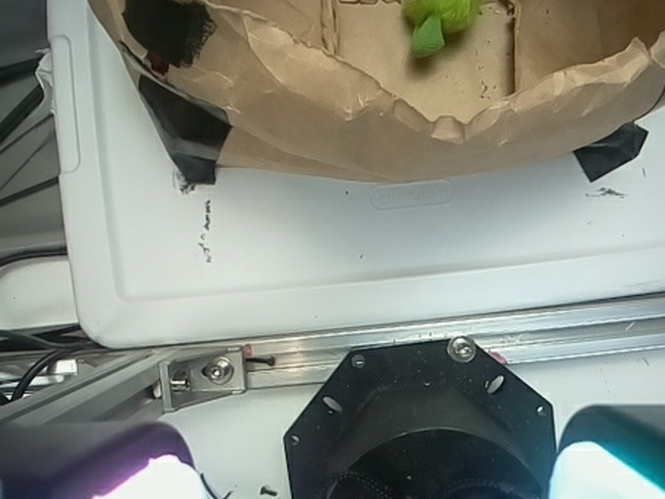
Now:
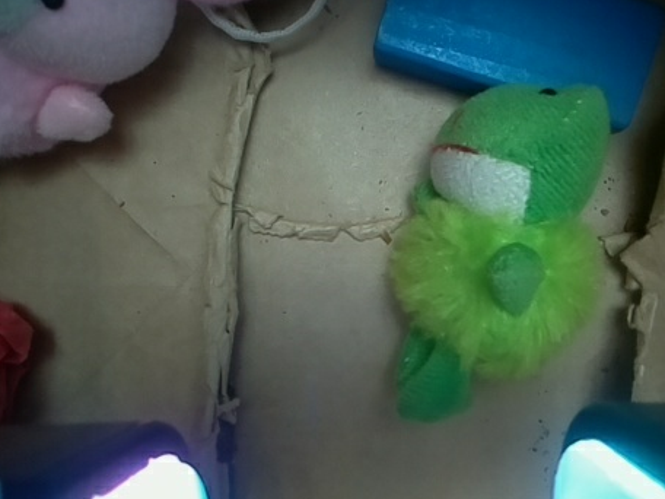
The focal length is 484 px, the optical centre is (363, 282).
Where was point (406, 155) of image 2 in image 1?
out of view
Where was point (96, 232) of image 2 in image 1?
[270, 7]
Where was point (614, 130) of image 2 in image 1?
out of view
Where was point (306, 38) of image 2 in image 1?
out of view
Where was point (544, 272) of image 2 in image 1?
out of view
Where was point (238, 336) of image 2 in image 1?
[337, 46]
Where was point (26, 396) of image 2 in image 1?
hidden
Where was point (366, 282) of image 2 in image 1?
[392, 19]
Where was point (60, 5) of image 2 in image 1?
out of view
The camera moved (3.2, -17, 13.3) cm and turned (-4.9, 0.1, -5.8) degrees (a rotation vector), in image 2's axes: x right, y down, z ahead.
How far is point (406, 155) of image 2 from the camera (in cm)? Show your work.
Same point in image 1: out of view, so can't triangulate
Depth ~ 12.1 cm
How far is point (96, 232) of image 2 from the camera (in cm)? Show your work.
Same point in image 1: (270, 7)
Lens distortion: too large to triangulate
Depth ~ 12.0 cm
